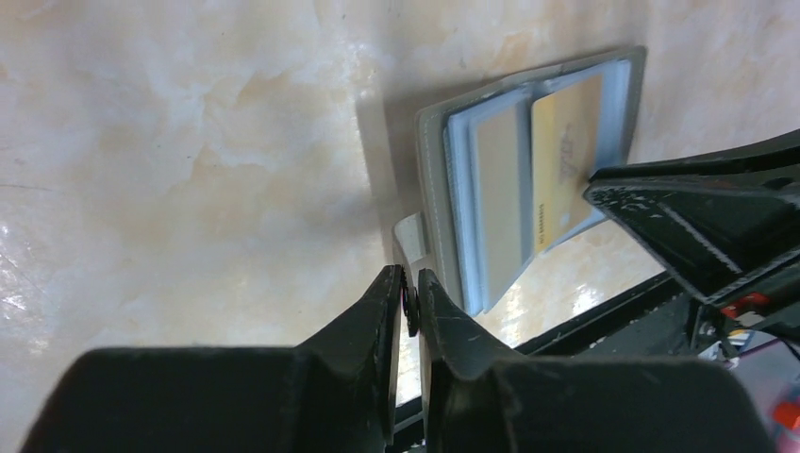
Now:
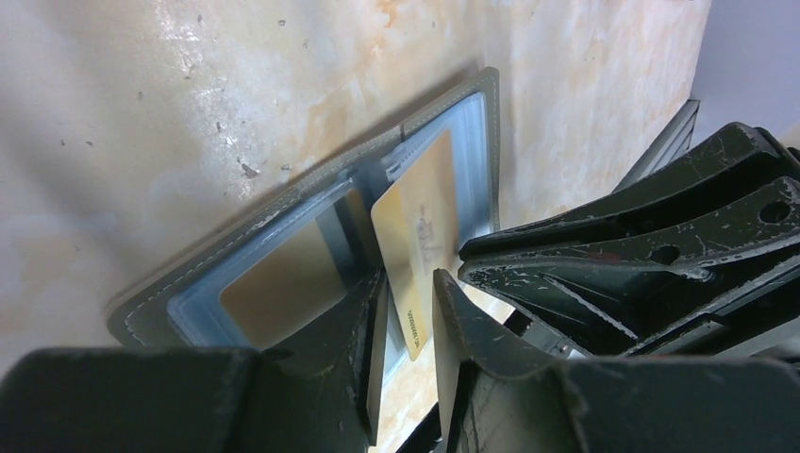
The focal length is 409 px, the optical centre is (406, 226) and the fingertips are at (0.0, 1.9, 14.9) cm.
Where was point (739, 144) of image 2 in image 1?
out of view
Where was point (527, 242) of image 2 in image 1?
[651, 172]
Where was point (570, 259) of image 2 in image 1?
[685, 184]
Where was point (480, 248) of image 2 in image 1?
[608, 174]
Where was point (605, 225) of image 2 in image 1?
[729, 165]
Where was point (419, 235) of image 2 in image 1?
[561, 147]
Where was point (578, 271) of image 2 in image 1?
[693, 200]
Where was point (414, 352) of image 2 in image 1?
[538, 247]
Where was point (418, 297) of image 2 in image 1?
[551, 200]
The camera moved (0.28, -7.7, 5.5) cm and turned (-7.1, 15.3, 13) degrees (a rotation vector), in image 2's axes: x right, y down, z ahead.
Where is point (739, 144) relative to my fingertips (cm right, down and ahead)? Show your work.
In image 1: out of view, so can't triangulate
Depth ≈ 15.0 cm
Right of the camera ≈ 12.4 cm
Down from the camera ≈ -3.0 cm
From the fingertips = (right, down, depth) - fingertips = (12.4, -3.0, 15.0) - (0.0, 1.9, 14.9) = (12.4, -4.9, 0.1) cm
Between the fingers? no
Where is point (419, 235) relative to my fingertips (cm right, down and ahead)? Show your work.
In image 1: (561, 147)
Lens distortion: small
Without the rotation = (561, 147) rotated by (7.1, -15.3, -13) degrees = (423, 79)
Disparity in y = 79 - 235 = -156 px
Pixels from centre = 79 - 226 = -147 px
Depth = (focal length * move down - pixels from centre * move ahead) / disparity = (409 * (-7.7) - (-147) * 5.5) / (-156) = (-3149.3 - (-808.5)) / (-156) = -2340.8 / (-156) = 15.0 cm
Right of the camera = (x - centre x) * depth / focal length = (419 - 406) * 15.0 / 409 = 0.5 cm
Down from the camera = (y - centre y) * depth / focal length = (235 - 226) * 15.0 / 409 = 0.3 cm
From the fingertips = (right, down, depth) - fingertips = (0.5, 0.3, 15.0) - (0.0, 1.9, 14.9) = (0.5, -1.6, 0.1) cm
Between the fingers? maybe
